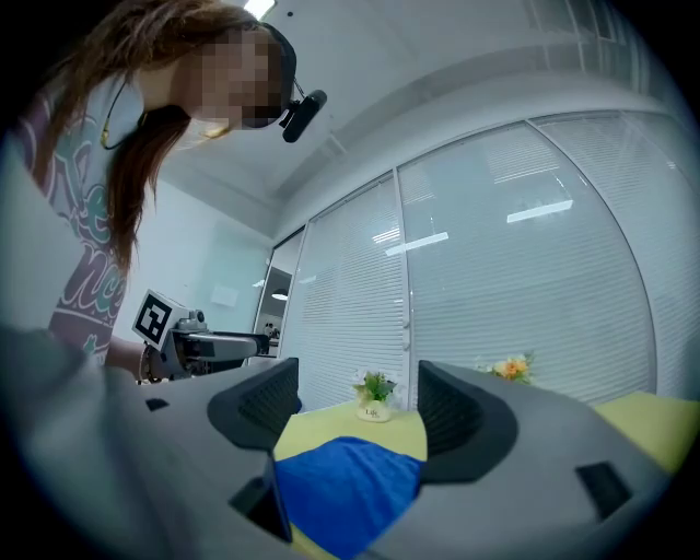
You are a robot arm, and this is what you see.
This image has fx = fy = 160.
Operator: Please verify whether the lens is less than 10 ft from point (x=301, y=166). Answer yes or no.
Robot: Yes.
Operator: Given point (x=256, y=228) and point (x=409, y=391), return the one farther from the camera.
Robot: Point (x=256, y=228).
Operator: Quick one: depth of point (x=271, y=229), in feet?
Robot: Approximately 7.9 ft.
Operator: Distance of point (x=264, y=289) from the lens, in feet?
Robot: Approximately 7.0 ft.
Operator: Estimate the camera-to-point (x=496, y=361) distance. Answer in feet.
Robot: Approximately 1.4 ft.
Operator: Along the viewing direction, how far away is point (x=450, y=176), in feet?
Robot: Approximately 2.7 ft.
